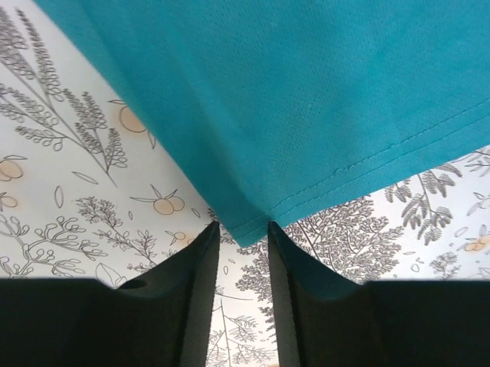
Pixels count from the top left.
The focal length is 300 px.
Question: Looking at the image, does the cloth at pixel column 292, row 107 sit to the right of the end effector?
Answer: Yes.

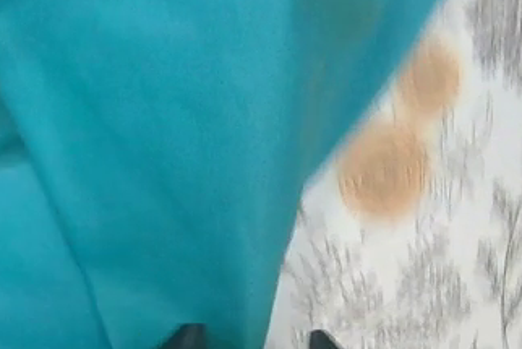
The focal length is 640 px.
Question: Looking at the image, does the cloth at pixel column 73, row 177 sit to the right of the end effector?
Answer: No.

